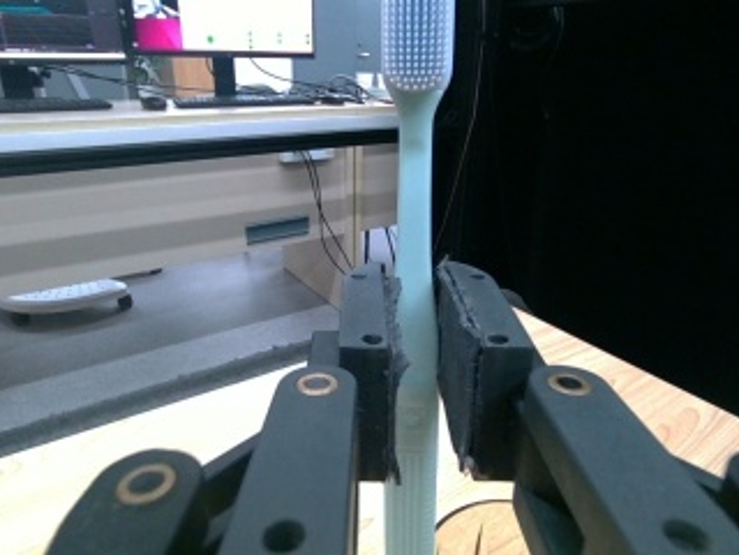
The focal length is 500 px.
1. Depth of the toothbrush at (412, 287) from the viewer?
0.4 feet.
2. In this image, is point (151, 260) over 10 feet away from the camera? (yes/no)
No.
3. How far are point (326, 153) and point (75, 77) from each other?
2.8 feet.
